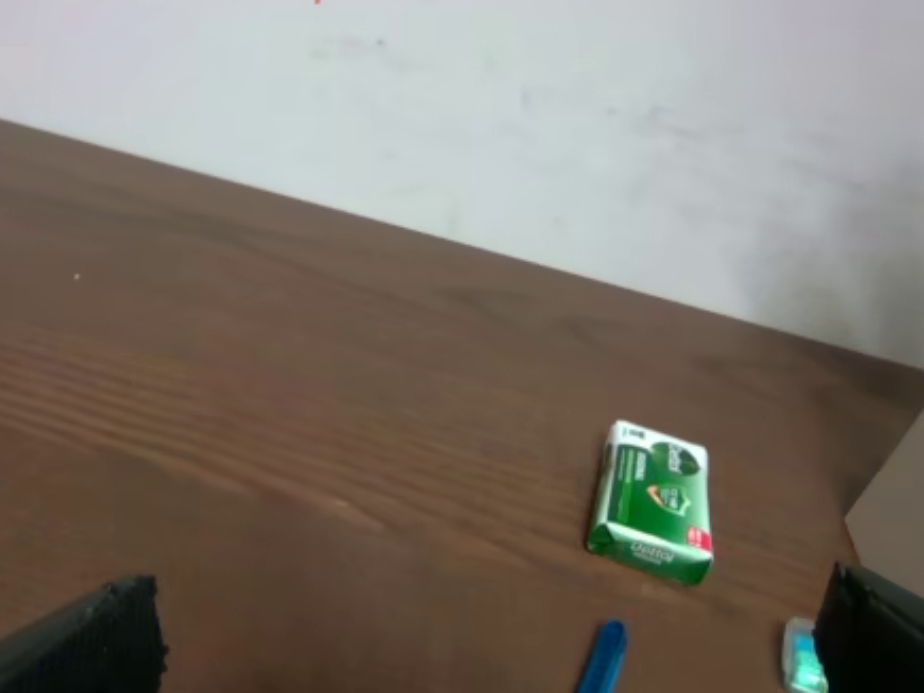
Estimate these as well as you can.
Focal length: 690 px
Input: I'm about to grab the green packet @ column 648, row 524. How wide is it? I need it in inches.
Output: That'd be about 2.2in.
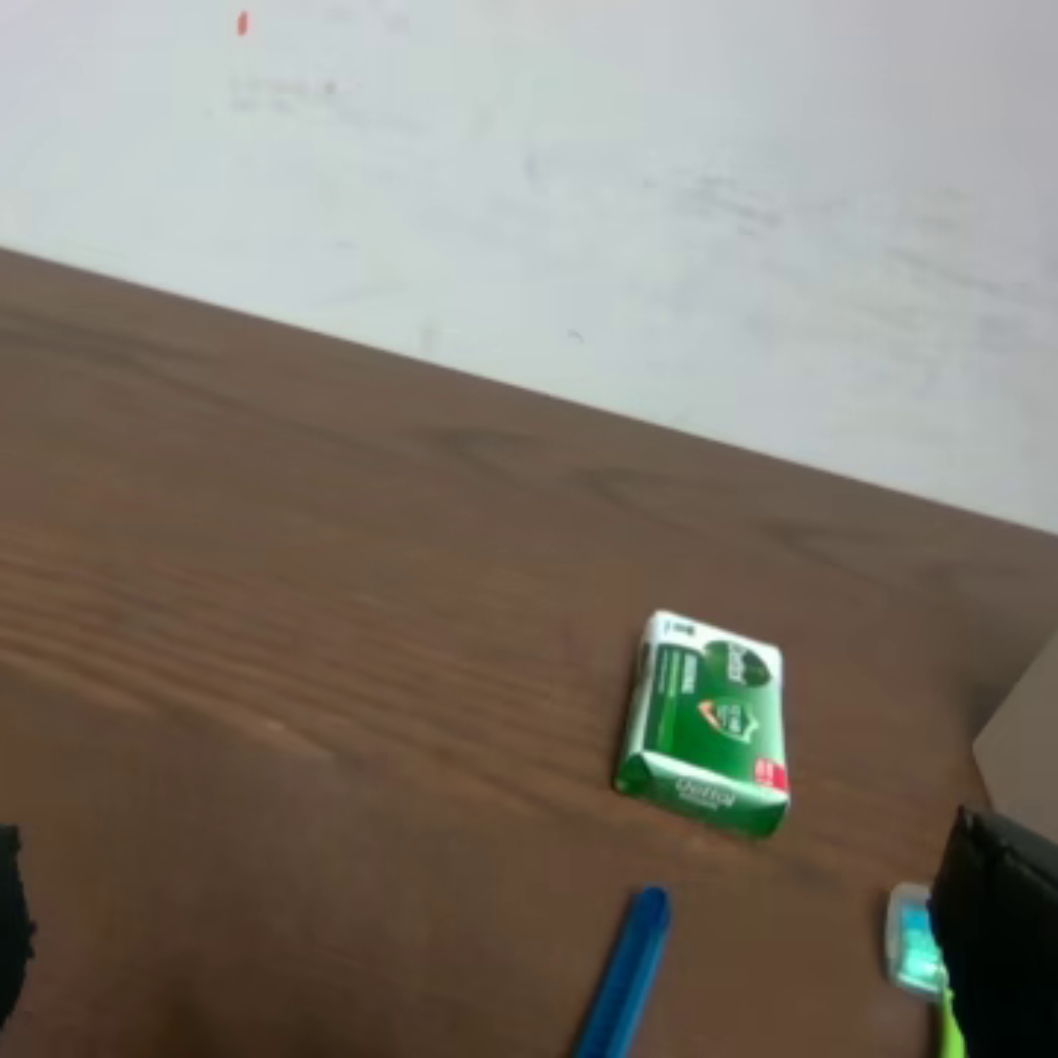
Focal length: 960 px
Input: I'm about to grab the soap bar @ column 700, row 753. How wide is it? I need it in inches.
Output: That'd be about 2.2in.
